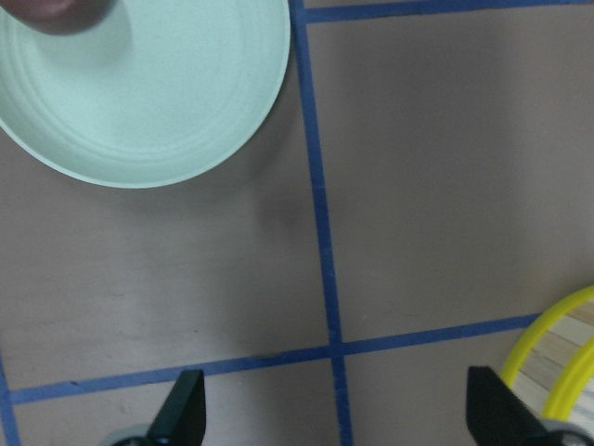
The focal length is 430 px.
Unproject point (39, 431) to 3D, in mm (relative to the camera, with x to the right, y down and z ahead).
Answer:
(-187, 149, 305)

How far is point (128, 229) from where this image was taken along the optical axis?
0.298m

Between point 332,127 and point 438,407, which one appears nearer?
point 332,127

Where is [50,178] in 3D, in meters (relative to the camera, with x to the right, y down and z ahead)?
(-0.170, -0.029, 0.291)

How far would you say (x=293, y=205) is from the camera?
307 mm

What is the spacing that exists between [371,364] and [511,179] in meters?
0.174

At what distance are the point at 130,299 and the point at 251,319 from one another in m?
0.087

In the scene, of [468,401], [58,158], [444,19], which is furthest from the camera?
[444,19]

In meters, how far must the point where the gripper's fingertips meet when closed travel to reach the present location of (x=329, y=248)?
0.157

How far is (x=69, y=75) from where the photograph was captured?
281mm

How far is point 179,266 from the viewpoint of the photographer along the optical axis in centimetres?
30.4

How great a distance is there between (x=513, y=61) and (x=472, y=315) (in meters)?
0.190

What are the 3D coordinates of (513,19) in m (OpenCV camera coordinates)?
(0.154, -0.147, 0.310)

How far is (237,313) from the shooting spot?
0.310 meters

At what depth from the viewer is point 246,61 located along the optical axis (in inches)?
11.33

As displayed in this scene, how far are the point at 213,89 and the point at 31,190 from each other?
141 millimetres

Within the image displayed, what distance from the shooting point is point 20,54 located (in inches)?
10.75

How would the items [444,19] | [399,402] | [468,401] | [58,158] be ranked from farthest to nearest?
[399,402] → [444,19] → [58,158] → [468,401]

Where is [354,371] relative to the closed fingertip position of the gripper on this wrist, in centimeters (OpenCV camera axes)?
(2.8, 5.3, 16.2)

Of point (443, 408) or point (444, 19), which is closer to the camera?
point (444, 19)

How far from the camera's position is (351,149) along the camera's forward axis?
307 millimetres

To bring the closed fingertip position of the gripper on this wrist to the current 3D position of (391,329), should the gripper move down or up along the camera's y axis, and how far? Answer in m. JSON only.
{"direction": "down", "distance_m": 0.022}

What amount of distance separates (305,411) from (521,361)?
16.5cm

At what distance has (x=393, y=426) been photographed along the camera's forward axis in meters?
0.329

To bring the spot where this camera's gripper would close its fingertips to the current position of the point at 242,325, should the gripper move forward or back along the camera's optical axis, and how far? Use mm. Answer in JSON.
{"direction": "forward", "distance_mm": 151}

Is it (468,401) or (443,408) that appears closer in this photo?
(468,401)

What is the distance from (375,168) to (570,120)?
0.153m
